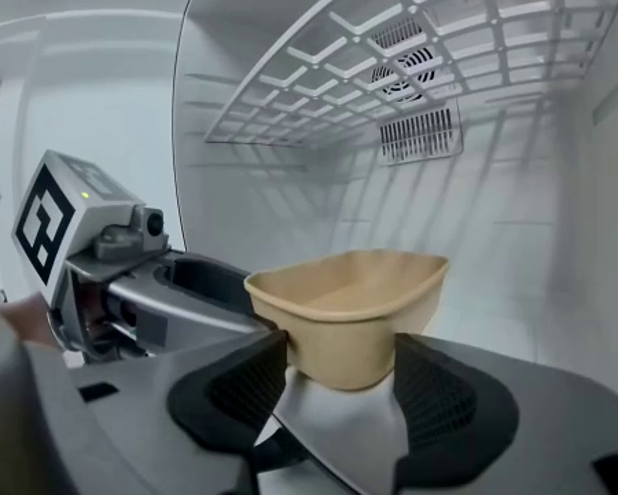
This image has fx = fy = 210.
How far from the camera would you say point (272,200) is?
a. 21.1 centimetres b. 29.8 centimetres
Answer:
b
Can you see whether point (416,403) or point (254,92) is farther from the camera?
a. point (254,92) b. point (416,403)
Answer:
a
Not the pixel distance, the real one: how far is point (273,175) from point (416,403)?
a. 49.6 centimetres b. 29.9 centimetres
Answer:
b
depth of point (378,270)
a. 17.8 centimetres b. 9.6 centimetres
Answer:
a
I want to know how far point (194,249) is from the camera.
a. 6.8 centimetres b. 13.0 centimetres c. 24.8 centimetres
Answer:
c
